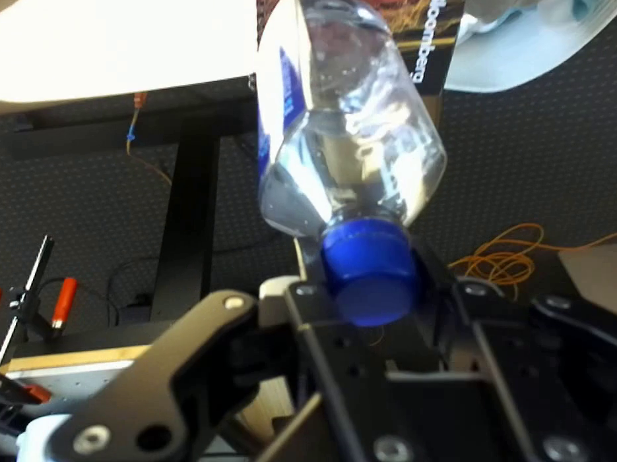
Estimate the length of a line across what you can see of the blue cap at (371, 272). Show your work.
True size ≈ 3.6 cm
Endpoints: (360, 219), (382, 324)
Size in pixels = √((382 - 360)² + (324 - 219)²) = 107 px
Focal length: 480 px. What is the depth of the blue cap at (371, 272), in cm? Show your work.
Depth = focal length · true size / size in pixels = 480 · 3.6 / 107 = 16.1 cm
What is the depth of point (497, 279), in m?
1.760
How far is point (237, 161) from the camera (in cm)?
132.6
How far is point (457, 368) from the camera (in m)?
0.118
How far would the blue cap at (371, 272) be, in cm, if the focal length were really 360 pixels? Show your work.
Depth = focal length · true size / size in pixels = 360 · 3.6 / 107 = 12.1 cm
